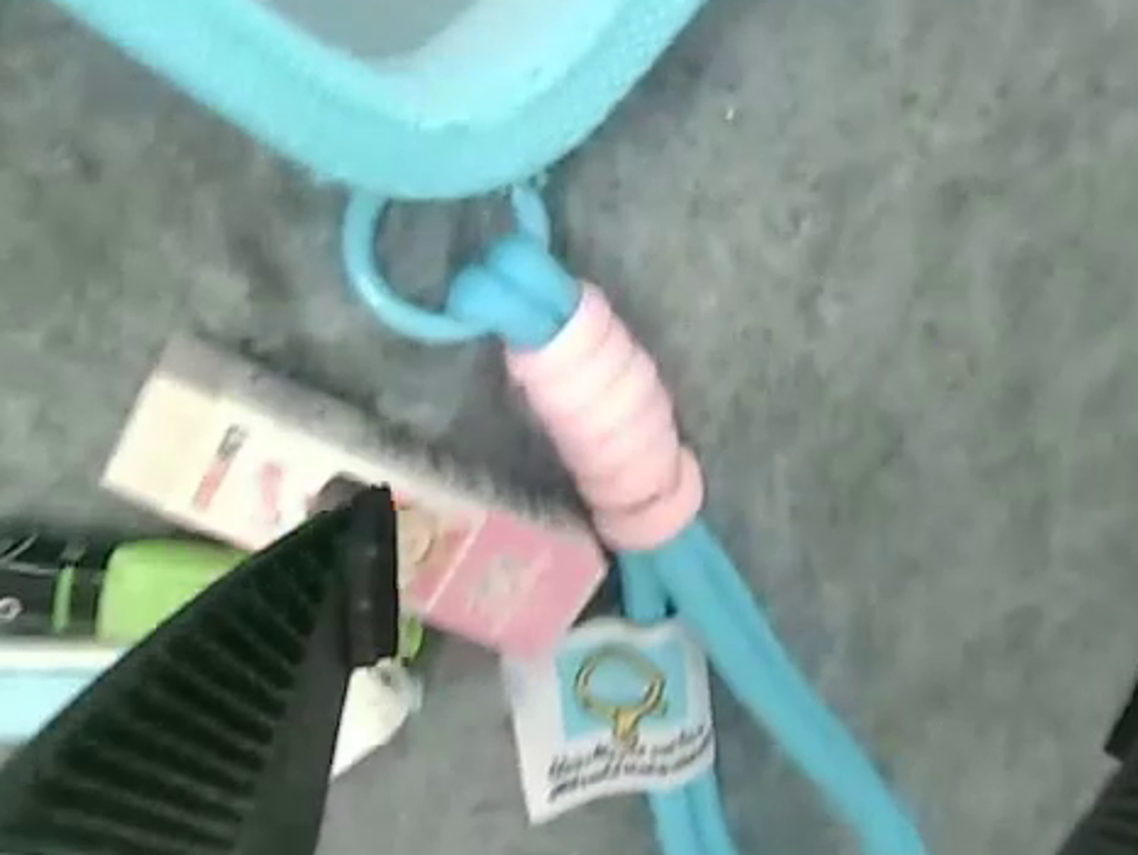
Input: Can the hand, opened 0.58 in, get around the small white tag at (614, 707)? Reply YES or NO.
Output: NO.
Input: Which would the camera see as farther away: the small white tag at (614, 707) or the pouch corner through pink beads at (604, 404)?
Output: small white tag
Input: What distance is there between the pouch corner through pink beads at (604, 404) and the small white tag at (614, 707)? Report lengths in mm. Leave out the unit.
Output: 54
